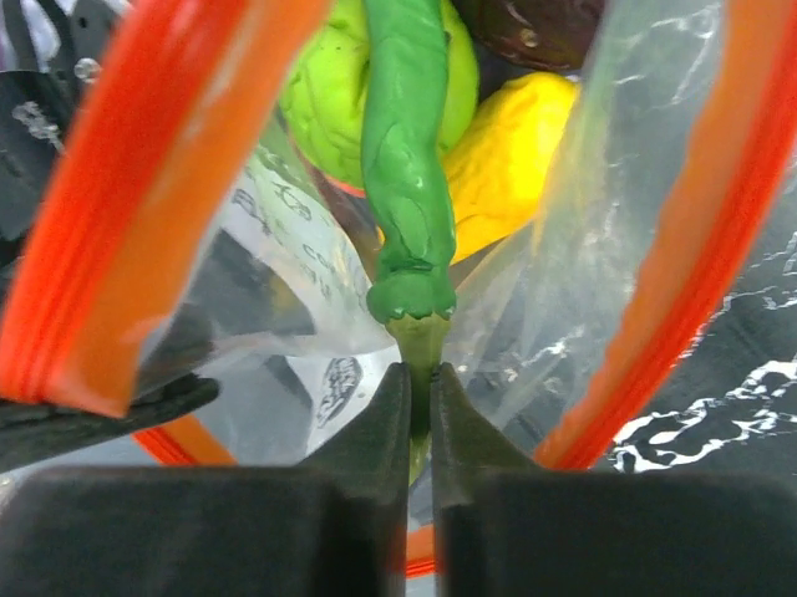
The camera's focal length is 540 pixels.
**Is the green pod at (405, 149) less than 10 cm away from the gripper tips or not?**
Yes

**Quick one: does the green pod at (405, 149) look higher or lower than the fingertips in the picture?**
Higher

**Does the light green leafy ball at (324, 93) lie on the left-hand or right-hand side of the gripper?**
left

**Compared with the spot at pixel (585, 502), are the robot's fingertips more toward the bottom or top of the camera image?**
Top

